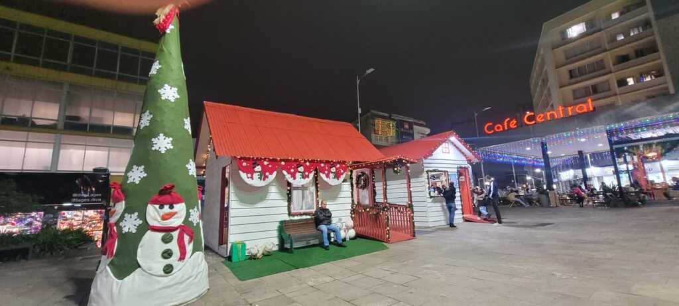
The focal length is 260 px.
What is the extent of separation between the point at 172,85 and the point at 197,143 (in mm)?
5966

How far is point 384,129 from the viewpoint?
84.7 ft

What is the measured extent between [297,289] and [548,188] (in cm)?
2118

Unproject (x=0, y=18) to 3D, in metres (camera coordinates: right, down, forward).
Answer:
(-21.19, -8.41, 15.95)

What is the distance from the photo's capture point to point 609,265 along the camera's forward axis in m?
4.88

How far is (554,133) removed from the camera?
15.8 metres

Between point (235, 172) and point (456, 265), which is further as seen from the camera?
point (235, 172)

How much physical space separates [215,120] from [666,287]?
10555mm

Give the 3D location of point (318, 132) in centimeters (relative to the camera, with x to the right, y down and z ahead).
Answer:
(-89, -88, 1088)

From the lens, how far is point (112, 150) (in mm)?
17969

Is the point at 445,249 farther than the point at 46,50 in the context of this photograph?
No

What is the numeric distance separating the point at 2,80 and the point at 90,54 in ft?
15.3

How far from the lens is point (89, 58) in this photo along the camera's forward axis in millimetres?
18297

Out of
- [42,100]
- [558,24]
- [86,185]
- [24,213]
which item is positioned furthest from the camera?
[558,24]

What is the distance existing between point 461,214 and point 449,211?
2105mm

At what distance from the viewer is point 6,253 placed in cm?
820

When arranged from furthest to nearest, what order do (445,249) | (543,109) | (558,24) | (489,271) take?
(543,109) → (558,24) → (445,249) → (489,271)

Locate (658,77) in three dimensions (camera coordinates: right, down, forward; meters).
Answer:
(35.87, -8.49, 28.67)

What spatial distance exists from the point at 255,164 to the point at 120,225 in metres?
3.63

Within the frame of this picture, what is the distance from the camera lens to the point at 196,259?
14.9 ft

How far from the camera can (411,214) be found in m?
9.27

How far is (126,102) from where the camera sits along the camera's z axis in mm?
18938

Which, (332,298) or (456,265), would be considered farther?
(456,265)
